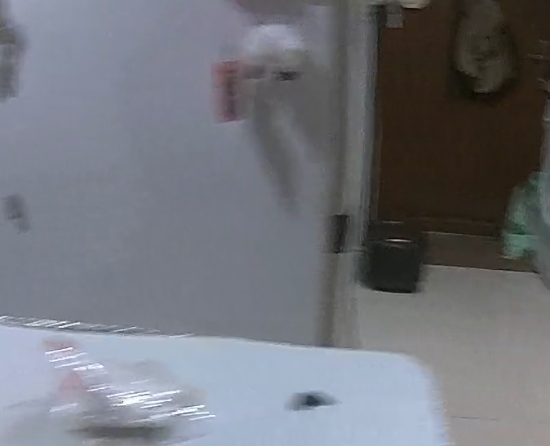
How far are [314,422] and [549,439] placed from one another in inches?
56.62

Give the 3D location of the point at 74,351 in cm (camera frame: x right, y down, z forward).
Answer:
(-14.6, 9.2, 42.2)

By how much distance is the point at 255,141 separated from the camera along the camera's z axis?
3.315 feet

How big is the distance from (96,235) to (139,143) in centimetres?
19.4

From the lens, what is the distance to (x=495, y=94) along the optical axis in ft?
9.560

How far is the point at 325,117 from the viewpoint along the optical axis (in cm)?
98.9

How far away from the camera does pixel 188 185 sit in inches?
41.10

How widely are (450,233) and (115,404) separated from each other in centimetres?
291.3

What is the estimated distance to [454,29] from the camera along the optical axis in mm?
2846

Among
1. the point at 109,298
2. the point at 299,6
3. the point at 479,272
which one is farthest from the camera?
the point at 479,272

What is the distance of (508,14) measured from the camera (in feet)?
9.207

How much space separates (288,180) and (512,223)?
7.329 feet

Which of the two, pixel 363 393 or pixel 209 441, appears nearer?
pixel 209 441

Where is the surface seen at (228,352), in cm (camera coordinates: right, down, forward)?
(-4.0, 11.3, 52.5)

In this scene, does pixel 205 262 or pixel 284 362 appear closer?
pixel 284 362

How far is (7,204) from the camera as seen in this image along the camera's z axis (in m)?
1.088

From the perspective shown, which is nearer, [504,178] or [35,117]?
[35,117]

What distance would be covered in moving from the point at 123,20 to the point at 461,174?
2.396m

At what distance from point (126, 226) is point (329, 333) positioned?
423 mm

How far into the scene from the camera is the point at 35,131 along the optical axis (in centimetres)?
104.0

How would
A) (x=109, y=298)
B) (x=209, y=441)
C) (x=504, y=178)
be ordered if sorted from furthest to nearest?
(x=504, y=178) > (x=109, y=298) > (x=209, y=441)

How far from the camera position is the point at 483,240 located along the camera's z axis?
309.0cm

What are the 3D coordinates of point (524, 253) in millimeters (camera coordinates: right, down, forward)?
(1268, 122, 2922)
